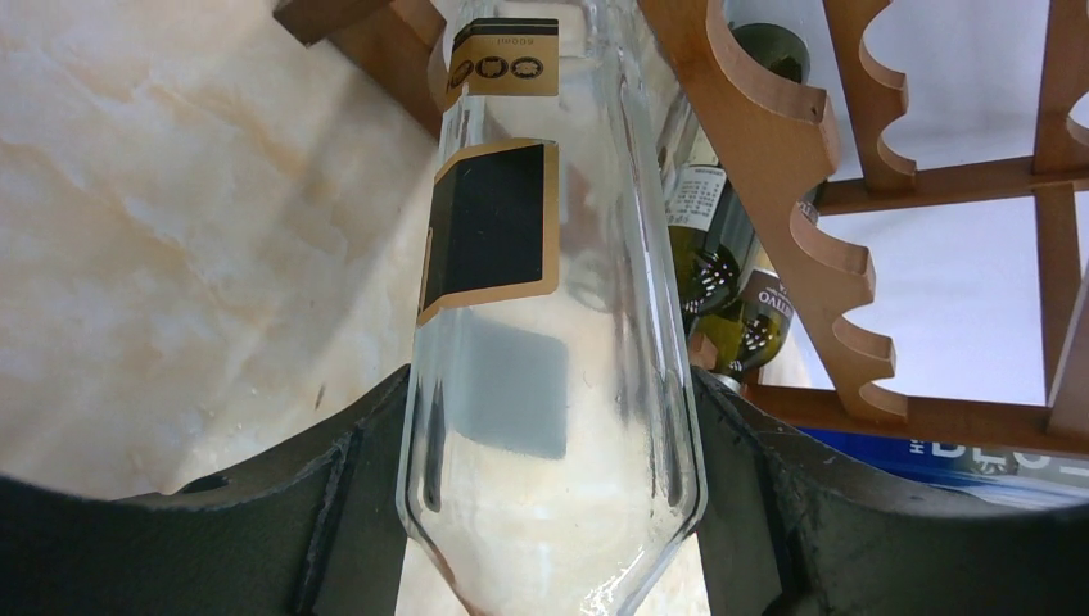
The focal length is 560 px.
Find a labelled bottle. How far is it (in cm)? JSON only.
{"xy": [554, 487], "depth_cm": 9.9}
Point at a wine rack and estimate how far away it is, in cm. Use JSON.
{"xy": [766, 116], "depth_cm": 17.8}
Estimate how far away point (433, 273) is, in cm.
12.0
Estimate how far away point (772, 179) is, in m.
0.20
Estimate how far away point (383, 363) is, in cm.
22.3
